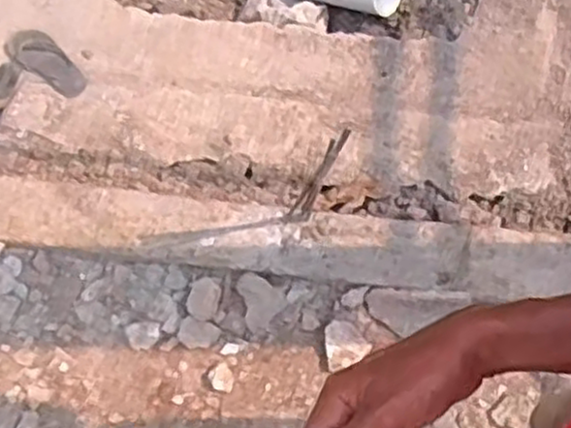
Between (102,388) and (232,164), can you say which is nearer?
(102,388)

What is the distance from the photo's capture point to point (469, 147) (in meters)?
1.587

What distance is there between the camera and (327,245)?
1.492 metres

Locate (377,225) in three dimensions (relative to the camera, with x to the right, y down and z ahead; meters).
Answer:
(0.185, 0.021, 1.497)

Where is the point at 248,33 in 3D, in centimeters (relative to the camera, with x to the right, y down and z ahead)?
(-8.3, -41.3, 168.8)

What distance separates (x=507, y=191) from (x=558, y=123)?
19.8 centimetres

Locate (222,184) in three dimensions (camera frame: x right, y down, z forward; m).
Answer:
(-0.134, -0.066, 1.631)

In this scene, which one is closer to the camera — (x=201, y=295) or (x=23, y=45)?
(x=201, y=295)

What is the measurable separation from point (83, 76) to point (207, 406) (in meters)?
0.782

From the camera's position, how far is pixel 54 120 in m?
1.684

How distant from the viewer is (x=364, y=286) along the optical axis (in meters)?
1.468

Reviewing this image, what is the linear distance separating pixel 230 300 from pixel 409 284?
0.347m

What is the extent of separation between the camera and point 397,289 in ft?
4.778

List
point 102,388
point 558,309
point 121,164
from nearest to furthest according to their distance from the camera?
point 558,309 → point 102,388 → point 121,164

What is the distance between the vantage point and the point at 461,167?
1580 millimetres

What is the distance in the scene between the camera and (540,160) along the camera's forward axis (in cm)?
157.0

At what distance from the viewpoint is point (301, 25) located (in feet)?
5.696

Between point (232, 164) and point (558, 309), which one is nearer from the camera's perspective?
point (558, 309)

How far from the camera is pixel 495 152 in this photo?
1582mm

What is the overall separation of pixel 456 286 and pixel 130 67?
874 millimetres

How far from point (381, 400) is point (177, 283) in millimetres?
1062

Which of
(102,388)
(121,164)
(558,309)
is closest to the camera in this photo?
(558,309)

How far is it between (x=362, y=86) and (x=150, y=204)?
1.722 feet
